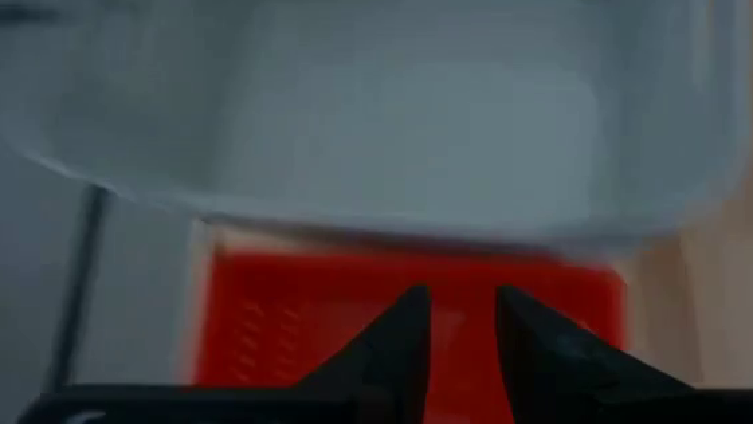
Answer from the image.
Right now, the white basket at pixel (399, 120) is 17.9 cm from the gripper tips.
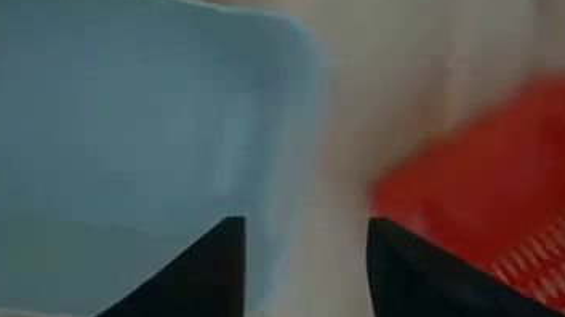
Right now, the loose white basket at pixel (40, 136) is 19.8 cm from the gripper tips.
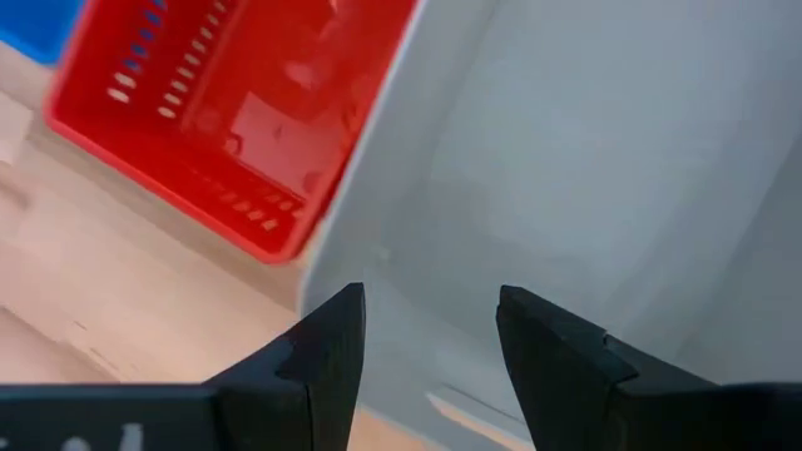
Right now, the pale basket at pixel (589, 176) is 13.0 cm from the gripper tips.
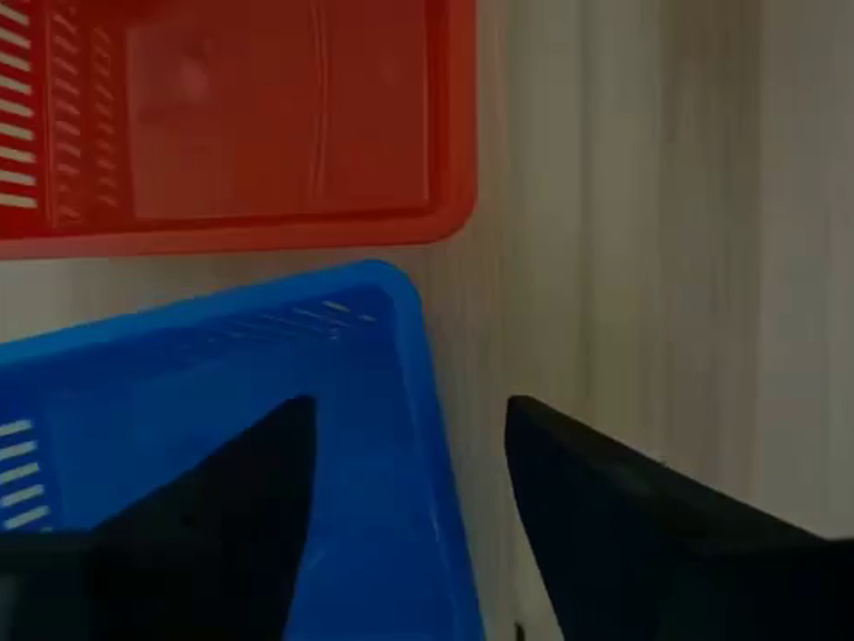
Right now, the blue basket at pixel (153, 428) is 12.4 cm from the gripper tips.
